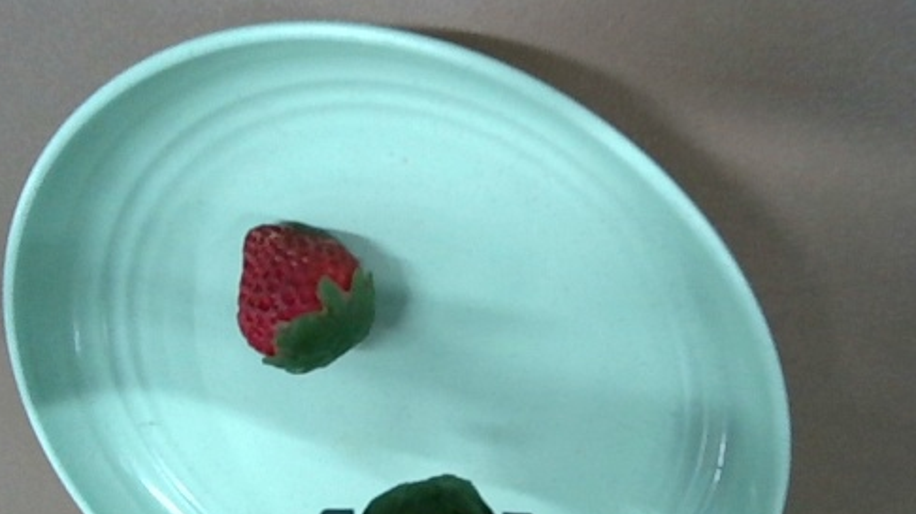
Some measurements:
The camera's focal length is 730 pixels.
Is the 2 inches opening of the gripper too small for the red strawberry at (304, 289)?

no

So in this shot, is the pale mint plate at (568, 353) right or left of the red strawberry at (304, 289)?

right

